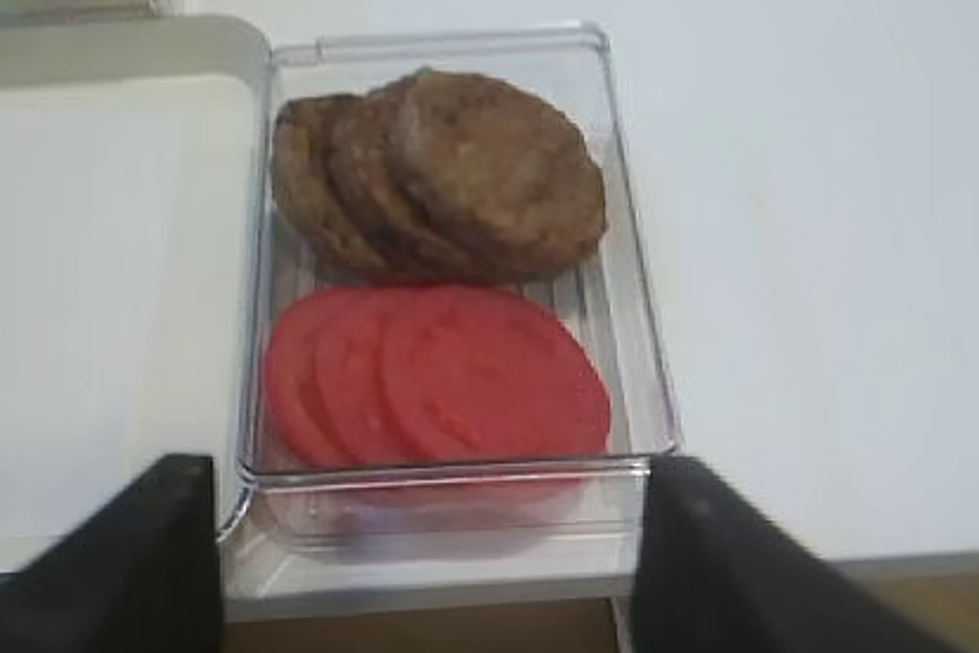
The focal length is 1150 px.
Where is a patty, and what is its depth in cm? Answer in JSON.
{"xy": [485, 154], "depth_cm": 42.0}
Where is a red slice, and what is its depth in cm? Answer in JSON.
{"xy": [490, 379], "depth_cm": 38.6}
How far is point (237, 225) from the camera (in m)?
0.462
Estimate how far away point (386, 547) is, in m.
0.379
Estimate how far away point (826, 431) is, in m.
0.401
